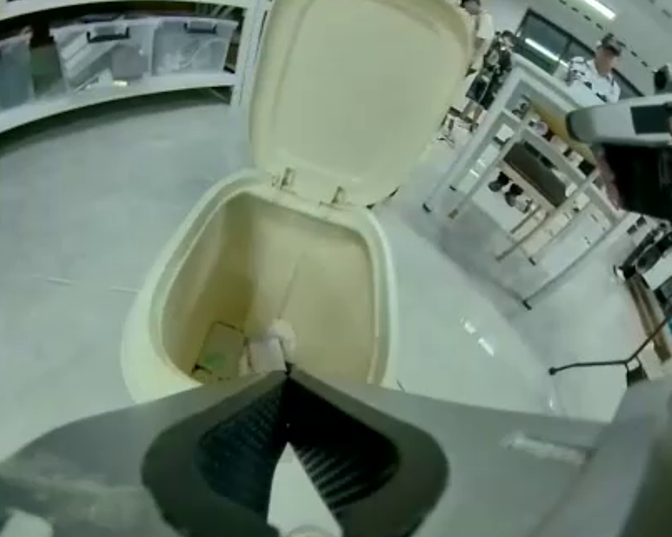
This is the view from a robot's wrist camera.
**Question:** What is the depth value of pixel (77, 337)?
**Answer:** 14.4 inches

**Question:** What's the distance from my viewpoint to pixel (107, 282)?
**Answer:** 18.0 inches

**Question:** how far is pixel (162, 147) from pixel (107, 282) in real life
**Answer:** 25.3 inches

**Question:** What is the distance between the camera and pixel (209, 107)?
**Answer:** 43.1 inches

**Question:** Looking at this photo, what's the depth of pixel (207, 105)?
**Answer:** 43.2 inches

**Question:** Say the depth of pixel (130, 264).
**Answer:** 20.1 inches

**Question:** Is the gap between the camera and pixel (49, 170) smaller than 13 inches?
**Answer:** no

**Question:** How far away from the viewer does pixel (162, 147) sit?
**Answer:** 30.9 inches

